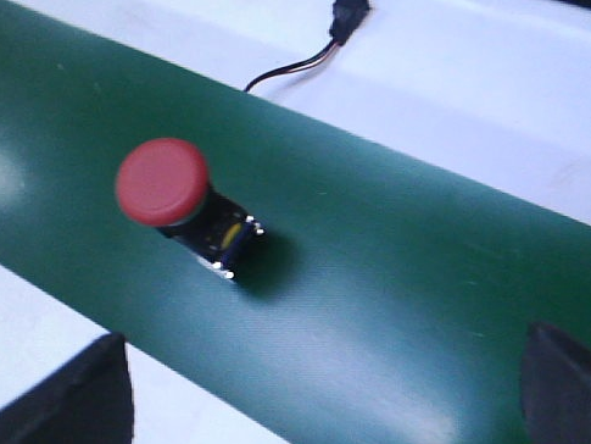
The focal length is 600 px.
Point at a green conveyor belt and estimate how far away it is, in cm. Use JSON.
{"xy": [368, 337], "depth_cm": 27.0}
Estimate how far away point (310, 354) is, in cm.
27.2
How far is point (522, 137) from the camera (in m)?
0.369
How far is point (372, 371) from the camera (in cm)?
26.4
